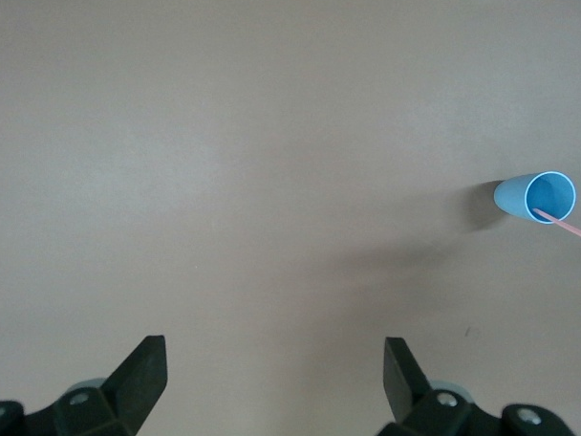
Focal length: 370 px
1. Work out how far the spot at pixel (560, 95) is from the camera's viewpoint. Answer in inches. A rough figure will do. Return JSON.
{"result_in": 25}
2. Checking: how far is the spot at pixel (207, 334) from my camera right now in inches? A rough figure will do. Return JSON.
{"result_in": 26}
3. Depth of the spot at pixel (579, 396) from the viewer in inches? A rough figure will do. Return JSON.
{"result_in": 27}
